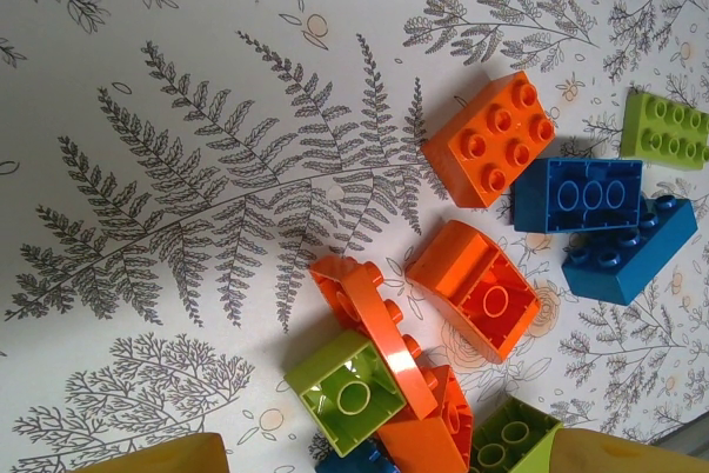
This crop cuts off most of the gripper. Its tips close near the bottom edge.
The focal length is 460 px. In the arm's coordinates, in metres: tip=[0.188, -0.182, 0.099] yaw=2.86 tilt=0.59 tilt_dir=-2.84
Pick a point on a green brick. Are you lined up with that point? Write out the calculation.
Green brick: pixel (343, 382)
Spot straight below the gripper: (273, 349)
Gap right in the image: about 0.020 m
Gap up in the image: about -0.010 m
Image right, in the arm's axes = (cos(yaw), sin(yaw)) = (cos(2.86), sin(2.86)) = (-0.961, 0.278)
Image up, in the arm's axes = (-sin(yaw), cos(yaw)) = (-0.278, -0.961)
Move = gap right * image right + gap up * image up = 0.020 * (-0.961, 0.278) + (-0.010) * (-0.278, -0.961) = (-0.016, 0.015) m
New position = tip + move = (0.188, -0.182) + (-0.016, 0.015) = (0.172, -0.167) m
Distance to move = sqrt((-0.016)^2 + 0.015^2) = 0.022 m
Lined up (within 0.02 m)? 0.022 >= 0.02, so no
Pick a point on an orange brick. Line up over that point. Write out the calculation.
Orange brick: pixel (502, 130)
Spot straight below the gripper: (273, 349)
Gap right in the image: about 0.087 m
Gap up in the image: about 0.080 m
Image right, in the arm's axes = (cos(yaw), sin(yaw)) = (cos(2.86), sin(2.86)) = (-0.961, 0.278)
Image up, in the arm's axes = (-sin(yaw), cos(yaw)) = (-0.278, -0.961)
Move = gap right * image right + gap up * image up = 0.087 * (-0.961, 0.278) + 0.080 * (-0.278, -0.961) = (-0.106, -0.053) m
New position = tip + move = (0.188, -0.182) + (-0.106, -0.053) = (0.082, -0.235) m
Distance to move = sqrt((-0.106)^2 + (-0.053)^2) = 0.119 m
Already lined up (within 0.02 m)? 0.119 >= 0.02, so no
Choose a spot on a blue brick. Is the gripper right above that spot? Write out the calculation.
Blue brick: pixel (617, 261)
Spot straight below the gripper: (273, 349)
Gap right in the image: about 0.155 m
Gap up in the image: about 0.025 m
Image right, in the arm's axes = (cos(yaw), sin(yaw)) = (cos(2.86), sin(2.86)) = (-0.961, 0.278)
Image up, in the arm's axes = (-sin(yaw), cos(yaw)) = (-0.278, -0.961)
Move = gap right * image right + gap up * image up = 0.155 * (-0.961, 0.278) + 0.025 * (-0.278, -0.961) = (-0.156, 0.019) m
New position = tip + move = (0.188, -0.182) + (-0.156, 0.019) = (0.032, -0.163) m
Distance to move = sqrt((-0.156)^2 + 0.019^2) = 0.157 m
Lined up (within 0.02 m)? 0.157 >= 0.02, so no
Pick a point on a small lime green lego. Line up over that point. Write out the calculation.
Small lime green lego: pixel (664, 132)
Spot straight below the gripper: (273, 349)
Gap right in the image: about 0.212 m
Gap up in the image: about 0.090 m
Image right, in the arm's axes = (cos(yaw), sin(yaw)) = (cos(2.86), sin(2.86)) = (-0.961, 0.278)
Image up, in the arm's axes = (-sin(yaw), cos(yaw)) = (-0.278, -0.961)
Move = gap right * image right + gap up * image up = 0.212 * (-0.961, 0.278) + 0.090 * (-0.278, -0.961) = (-0.229, -0.028) m
New position = tip + move = (0.188, -0.182) + (-0.229, -0.028) = (-0.041, -0.210) m
Distance to move = sqrt((-0.229)^2 + (-0.028)^2) = 0.231 m
Already lined up (within 0.02 m)? 0.231 >= 0.02, so no
